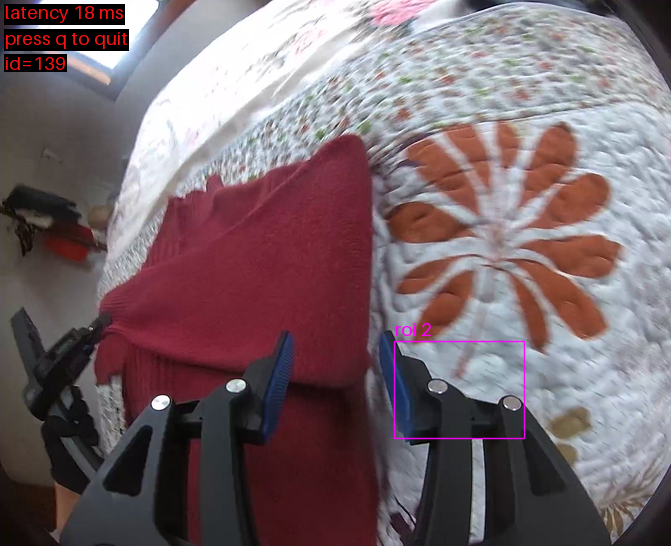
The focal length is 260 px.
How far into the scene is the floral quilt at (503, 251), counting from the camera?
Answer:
11.0 centimetres.
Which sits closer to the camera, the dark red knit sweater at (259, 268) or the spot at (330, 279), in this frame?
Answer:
The spot at (330, 279).
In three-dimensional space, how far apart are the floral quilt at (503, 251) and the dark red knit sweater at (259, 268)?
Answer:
17.4 centimetres.
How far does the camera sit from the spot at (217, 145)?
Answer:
33.7 centimetres.
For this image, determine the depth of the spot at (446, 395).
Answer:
7.2 centimetres.
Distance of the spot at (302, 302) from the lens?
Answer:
17.5 centimetres.
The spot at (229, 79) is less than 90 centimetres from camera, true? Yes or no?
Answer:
Yes.
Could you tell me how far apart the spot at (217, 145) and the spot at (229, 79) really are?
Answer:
26.3 centimetres.
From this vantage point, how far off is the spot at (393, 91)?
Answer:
16.8 centimetres.
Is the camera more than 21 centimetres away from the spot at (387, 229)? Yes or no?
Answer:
No.
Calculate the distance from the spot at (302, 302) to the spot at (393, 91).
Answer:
18.4 centimetres.
